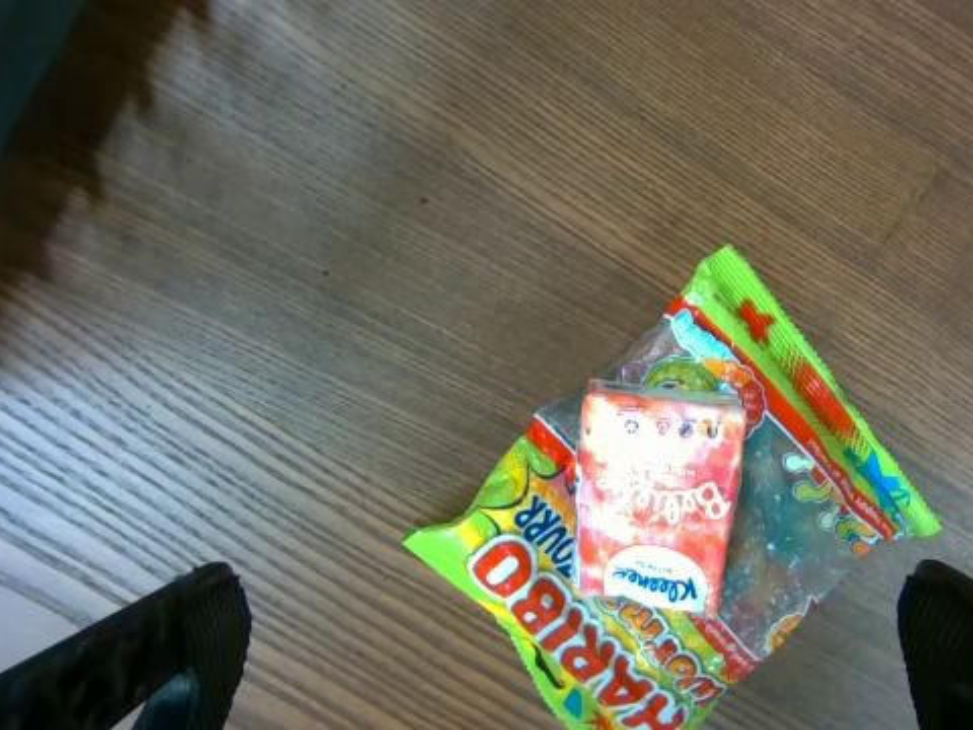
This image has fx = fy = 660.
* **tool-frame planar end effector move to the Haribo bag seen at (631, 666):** right 21 millimeters and down 139 millimeters
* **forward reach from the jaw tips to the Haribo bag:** 102 millimeters
